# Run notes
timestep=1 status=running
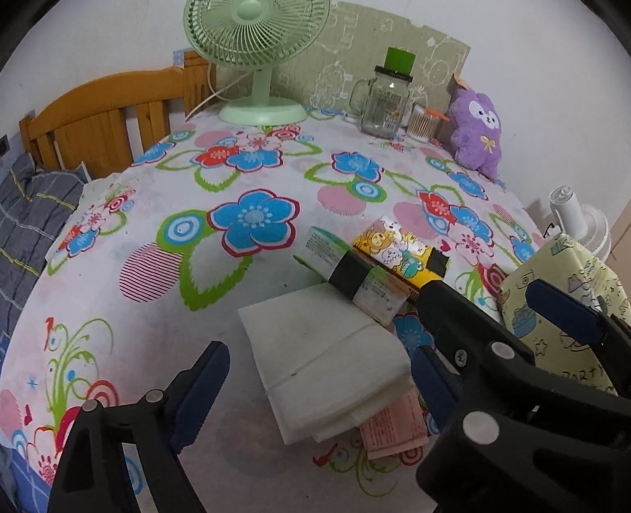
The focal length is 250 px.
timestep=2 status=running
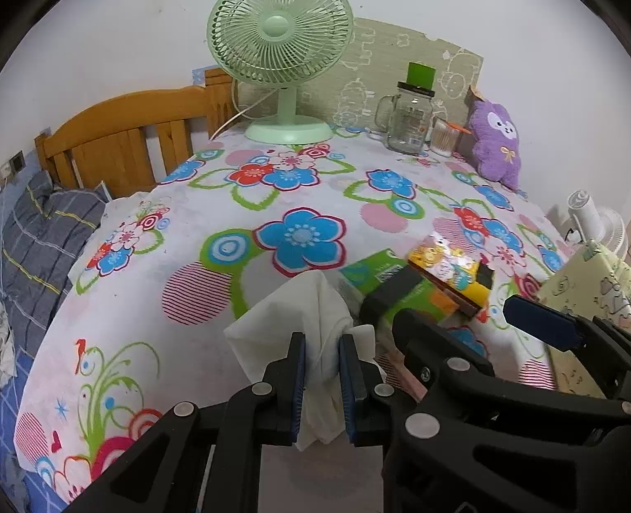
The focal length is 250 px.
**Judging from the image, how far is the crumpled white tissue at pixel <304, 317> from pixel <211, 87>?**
Somewhere around 58.7 cm.

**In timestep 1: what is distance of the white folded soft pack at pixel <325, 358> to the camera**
The depth is 11.5 cm.

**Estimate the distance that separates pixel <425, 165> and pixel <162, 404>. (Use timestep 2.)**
About 49.3 cm, straight-line.

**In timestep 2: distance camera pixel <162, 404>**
Around 11.3 cm.

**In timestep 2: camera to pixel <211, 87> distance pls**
About 45.7 cm.

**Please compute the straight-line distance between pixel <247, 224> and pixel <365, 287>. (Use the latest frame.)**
Roughly 14.0 cm.

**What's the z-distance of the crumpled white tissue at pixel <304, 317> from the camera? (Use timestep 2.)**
About 12.2 cm from the camera.

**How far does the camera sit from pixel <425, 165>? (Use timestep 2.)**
Depth: 41.6 cm.

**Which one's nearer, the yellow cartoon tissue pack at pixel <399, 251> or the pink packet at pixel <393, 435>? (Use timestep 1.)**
I'd say the pink packet.

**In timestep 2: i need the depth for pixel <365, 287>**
That's 15.0 cm.

